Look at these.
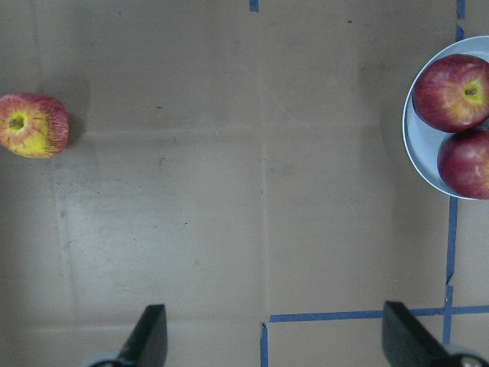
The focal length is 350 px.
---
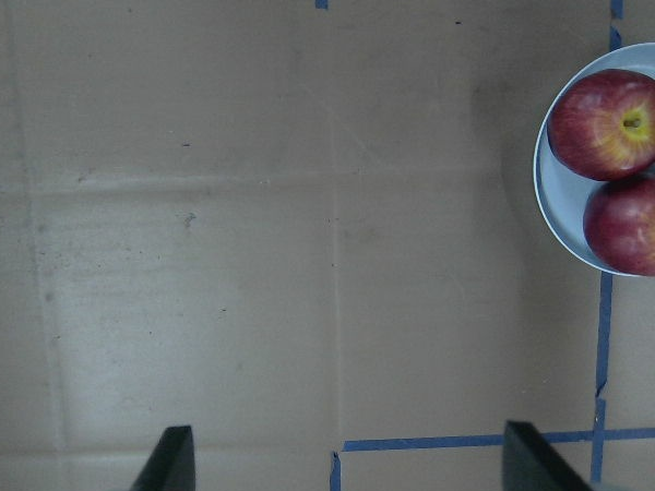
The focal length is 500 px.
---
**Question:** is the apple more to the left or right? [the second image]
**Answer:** right

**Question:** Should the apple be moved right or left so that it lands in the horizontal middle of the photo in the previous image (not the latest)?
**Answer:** right

